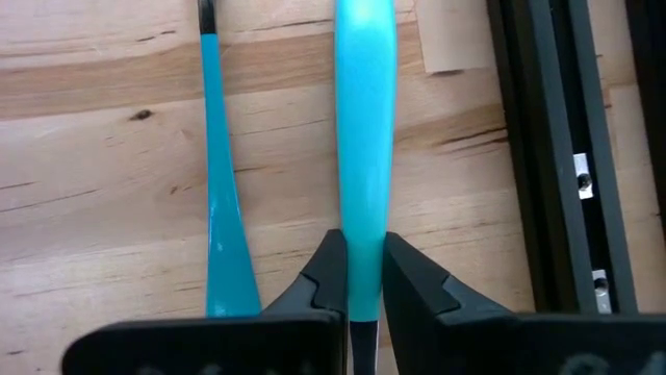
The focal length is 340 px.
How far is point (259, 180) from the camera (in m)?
0.110
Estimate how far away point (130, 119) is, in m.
0.106
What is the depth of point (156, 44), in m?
0.107
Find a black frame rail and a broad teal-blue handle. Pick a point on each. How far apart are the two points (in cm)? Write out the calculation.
Black frame rail: at (542, 29), depth ~ 10.3 cm
Broad teal-blue handle: at (366, 45), depth ~ 9.5 cm
Difference in the image plane ~ 5.6 cm
Depth difference = 10.3 - 9.5 = 0.8 cm
Distance = sqrt(difference in the image plane**2 + depth difference**2) = sqrt(5.6**2 + 0.8**2) = 5.7 cm
